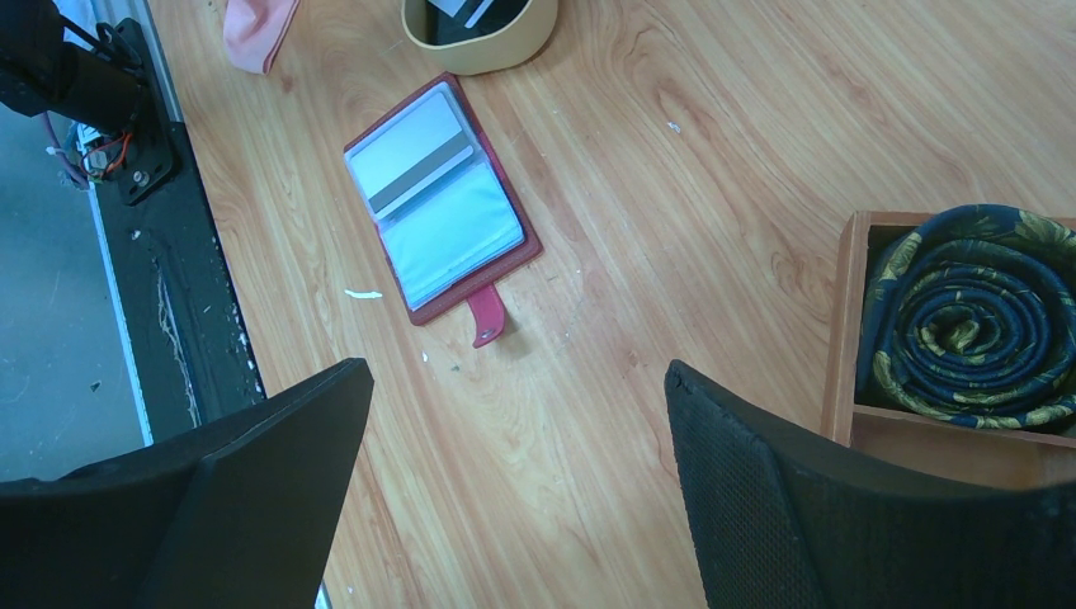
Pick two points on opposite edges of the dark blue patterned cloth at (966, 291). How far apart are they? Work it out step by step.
Real size ≈ 8.7 cm
Opposite edges: (966, 206), (966, 425)
Size in pixels = 425 − 206 = 219 px
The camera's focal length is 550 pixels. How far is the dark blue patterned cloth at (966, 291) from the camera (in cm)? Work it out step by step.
Distance = focal length × real size ÷ size in pixels = 550 × 8.7 ÷ 219 = 21.8 cm
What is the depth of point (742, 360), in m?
0.299
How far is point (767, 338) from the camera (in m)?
0.297
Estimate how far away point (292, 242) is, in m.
0.432
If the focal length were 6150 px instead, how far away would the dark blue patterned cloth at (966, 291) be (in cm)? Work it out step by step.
Distance = focal length × real size ÷ size in pixels = 6150 × 8.7 ÷ 219 = 244.3 cm
